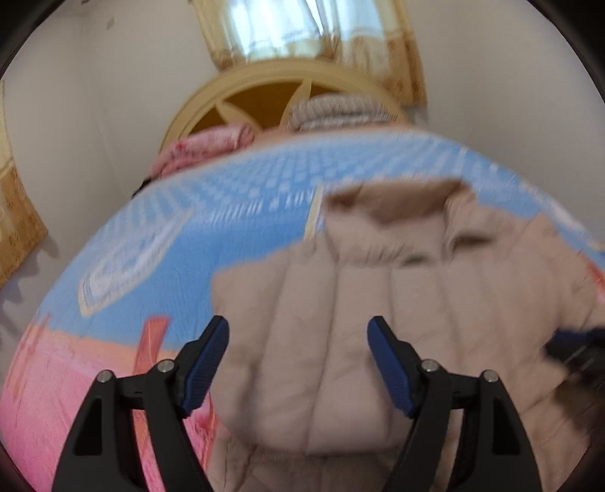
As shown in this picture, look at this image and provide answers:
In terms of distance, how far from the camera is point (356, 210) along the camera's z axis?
1.071 feet

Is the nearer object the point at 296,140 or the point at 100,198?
the point at 296,140

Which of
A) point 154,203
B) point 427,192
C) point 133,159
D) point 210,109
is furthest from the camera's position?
point 133,159

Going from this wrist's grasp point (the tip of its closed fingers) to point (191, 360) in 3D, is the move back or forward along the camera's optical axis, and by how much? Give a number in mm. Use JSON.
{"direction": "back", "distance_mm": 55}

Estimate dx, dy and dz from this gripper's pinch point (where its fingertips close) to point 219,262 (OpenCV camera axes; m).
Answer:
(-0.121, -0.027, 0.223)

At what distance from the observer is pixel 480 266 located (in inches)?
8.88

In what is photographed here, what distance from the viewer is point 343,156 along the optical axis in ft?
2.244

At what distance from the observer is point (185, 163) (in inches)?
40.92

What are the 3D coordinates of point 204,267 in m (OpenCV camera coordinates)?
(-0.147, 0.014, 0.352)

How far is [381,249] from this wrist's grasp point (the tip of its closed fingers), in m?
0.173

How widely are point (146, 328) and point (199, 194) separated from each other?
49.4cm

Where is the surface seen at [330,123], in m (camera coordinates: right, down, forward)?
(0.192, -0.753, 1.140)

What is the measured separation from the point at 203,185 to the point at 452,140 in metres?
1.953

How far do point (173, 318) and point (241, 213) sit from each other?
273 millimetres

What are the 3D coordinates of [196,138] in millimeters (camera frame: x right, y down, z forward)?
(-519, -623, 1017)

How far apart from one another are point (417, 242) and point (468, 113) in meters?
1.989

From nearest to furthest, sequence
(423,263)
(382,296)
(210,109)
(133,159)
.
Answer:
1. (382,296)
2. (423,263)
3. (210,109)
4. (133,159)

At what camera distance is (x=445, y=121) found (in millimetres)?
1366

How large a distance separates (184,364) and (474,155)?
38.01 inches

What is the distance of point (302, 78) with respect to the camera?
4.011ft

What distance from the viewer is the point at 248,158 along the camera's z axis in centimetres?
89.2

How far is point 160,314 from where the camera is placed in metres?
0.284

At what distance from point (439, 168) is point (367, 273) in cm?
52.7

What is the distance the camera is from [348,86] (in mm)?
1244

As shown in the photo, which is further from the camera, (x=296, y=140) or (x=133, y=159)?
(x=133, y=159)

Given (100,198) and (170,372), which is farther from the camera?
(100,198)

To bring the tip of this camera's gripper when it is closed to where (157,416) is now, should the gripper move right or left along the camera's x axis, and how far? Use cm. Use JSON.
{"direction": "left", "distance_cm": 4.0}
